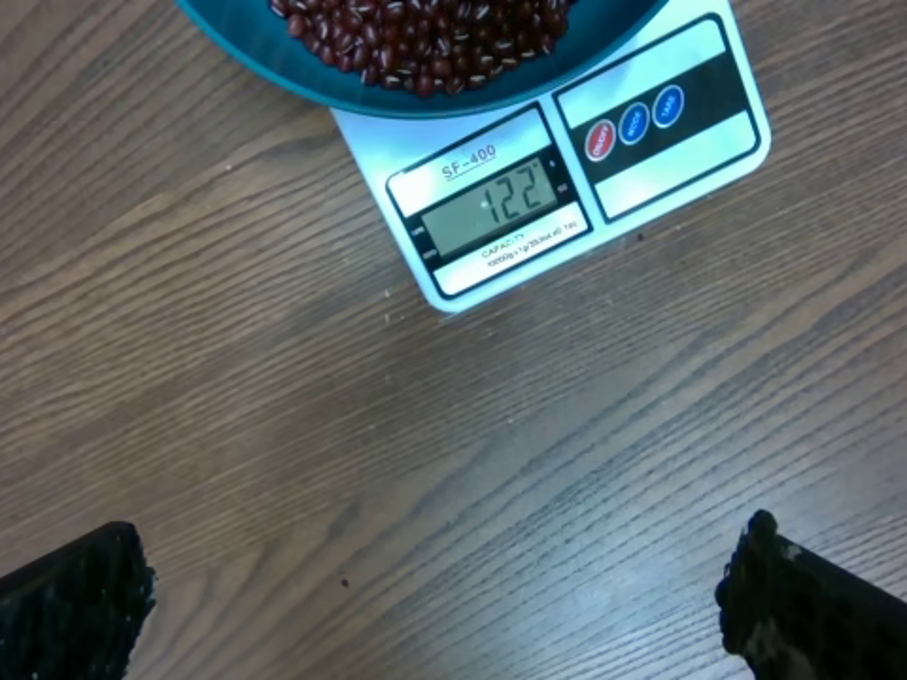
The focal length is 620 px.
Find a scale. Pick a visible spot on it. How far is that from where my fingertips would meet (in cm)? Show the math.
Where the fingertips would meet: pixel (442, 558), depth ≈ 9.5 cm
Scale: pixel (511, 186), depth ≈ 24.7 cm
Forward = object depth − fingertip depth = 24.7 − 9.5 = 15.2 cm
Right of the fingertips ≈ 2.6 cm
Down from the fingertips ≈ -9.6 cm
Distance = √(forward² + right² + down²) = √(15.2² + 2.6² + (-9.6)²) = 18.2 cm
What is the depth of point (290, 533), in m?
0.297
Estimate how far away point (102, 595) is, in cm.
8.4
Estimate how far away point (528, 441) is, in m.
0.285
